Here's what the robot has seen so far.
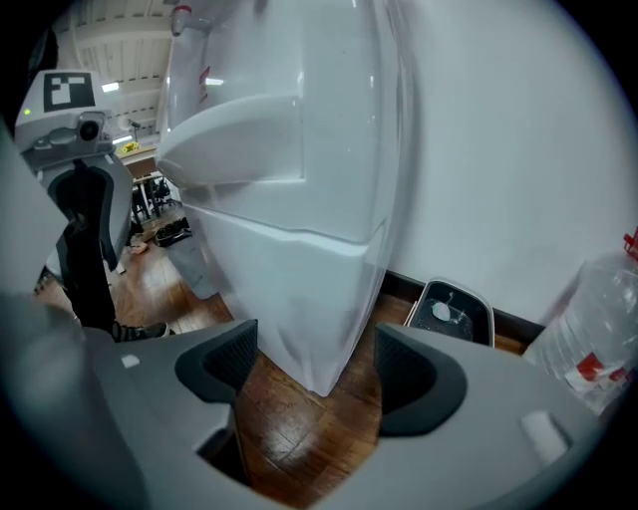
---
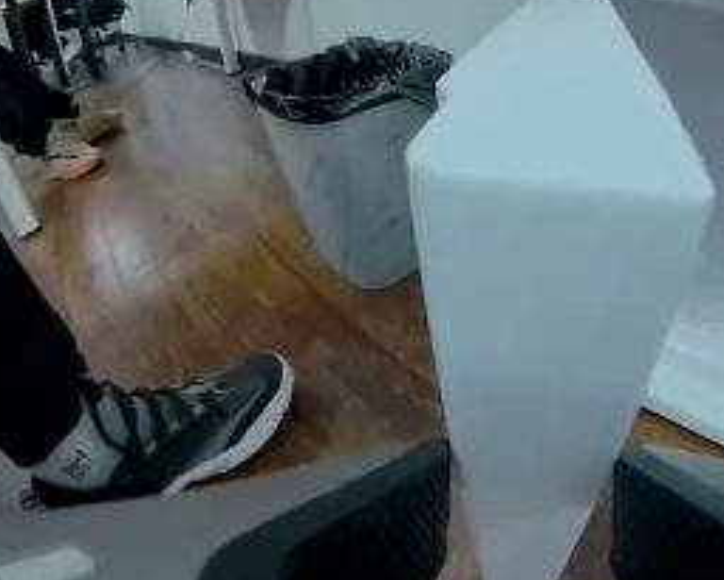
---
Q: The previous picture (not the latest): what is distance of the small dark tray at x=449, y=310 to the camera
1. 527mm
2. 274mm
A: 2.
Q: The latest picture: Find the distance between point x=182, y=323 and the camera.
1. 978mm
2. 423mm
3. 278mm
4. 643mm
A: 4.
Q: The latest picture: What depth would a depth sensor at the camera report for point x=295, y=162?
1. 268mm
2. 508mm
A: 2.
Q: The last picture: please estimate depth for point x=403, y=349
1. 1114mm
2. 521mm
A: 2.
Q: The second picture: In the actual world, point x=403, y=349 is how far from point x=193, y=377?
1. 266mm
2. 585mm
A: 1.
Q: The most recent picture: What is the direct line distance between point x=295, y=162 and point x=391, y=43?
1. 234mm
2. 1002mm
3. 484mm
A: 1.
